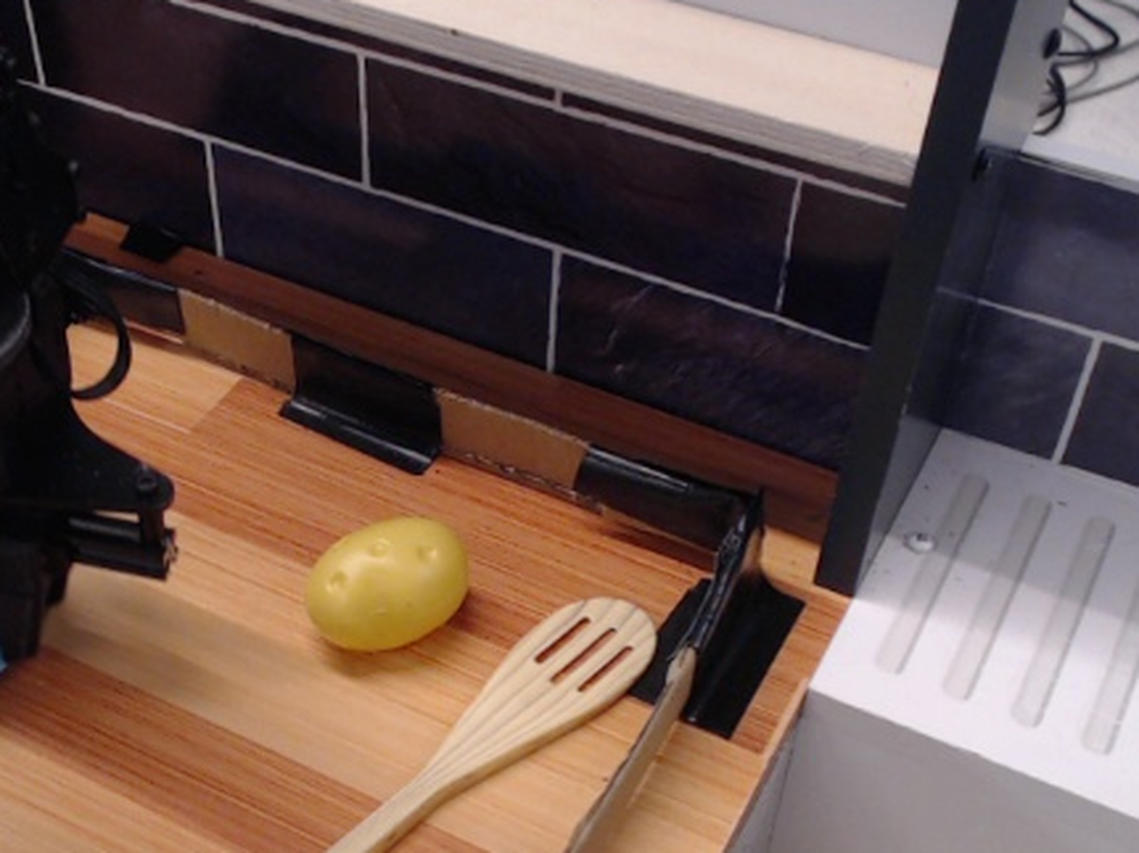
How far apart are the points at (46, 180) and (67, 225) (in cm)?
1.9
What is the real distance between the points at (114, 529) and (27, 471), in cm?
2.7
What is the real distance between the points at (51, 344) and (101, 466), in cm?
3.3
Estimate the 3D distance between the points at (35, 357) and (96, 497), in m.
0.037
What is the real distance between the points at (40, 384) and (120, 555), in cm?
4.7
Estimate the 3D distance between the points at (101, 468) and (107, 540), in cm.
2.0
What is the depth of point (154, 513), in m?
0.390
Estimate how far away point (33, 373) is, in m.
0.388
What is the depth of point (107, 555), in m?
0.406
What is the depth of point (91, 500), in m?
0.388
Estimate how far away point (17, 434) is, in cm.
38.6
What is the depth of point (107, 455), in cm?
39.8
